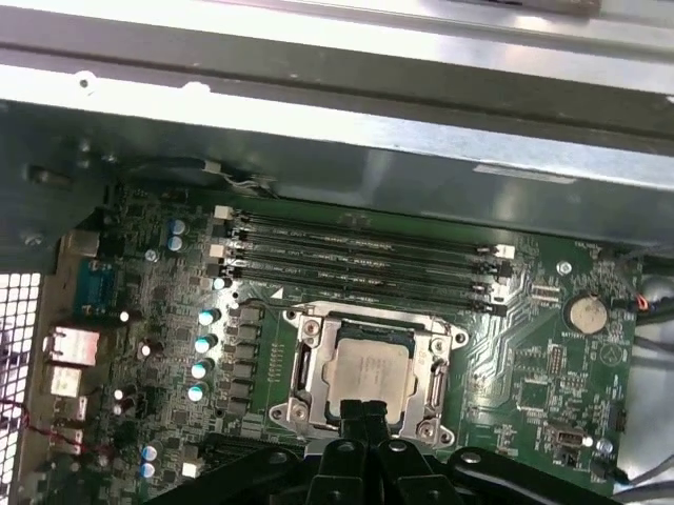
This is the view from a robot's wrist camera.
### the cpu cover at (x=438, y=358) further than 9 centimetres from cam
Yes.

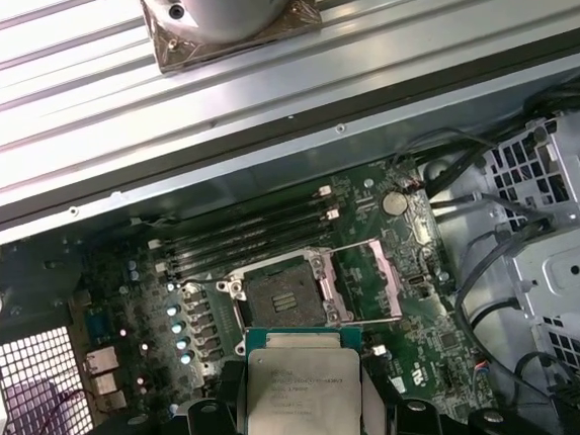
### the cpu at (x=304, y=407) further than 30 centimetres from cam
No.

